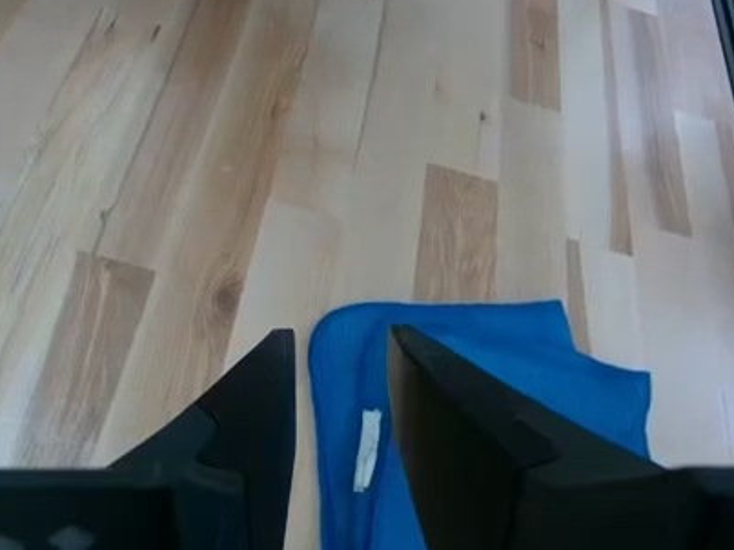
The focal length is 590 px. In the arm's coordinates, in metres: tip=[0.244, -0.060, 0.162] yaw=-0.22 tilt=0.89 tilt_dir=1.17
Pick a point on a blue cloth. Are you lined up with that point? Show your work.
Blue cloth: pixel (530, 359)
Where the gripper would land if it went straight down: (223, 488)
Error right in the picture: about 0.152 m
Error up in the picture: about 0.064 m
Picture right, in the arm's axes = (cos(yaw), sin(yaw)) = (cos(-0.22), sin(-0.22)) = (0.976, -0.218)
Picture up, in the arm's axes = (-sin(yaw), cos(yaw)) = (0.218, 0.976)
Move = error right * picture right + error up * picture up = 0.152 * (0.976, -0.218) + 0.064 * (0.218, 0.976) = (0.162, 0.029) m
Goal = tip + move = (0.244, -0.060) + (0.162, 0.029) = (0.406, -0.031) m
Distance to move = sqrt(0.162^2 + 0.029^2) = 0.165 m
Lined up (within 0.02 m)? 0.165 >= 0.02, so no
